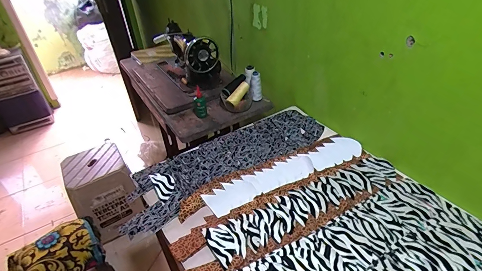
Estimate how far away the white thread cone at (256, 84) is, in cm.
113.6
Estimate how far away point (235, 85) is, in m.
1.102
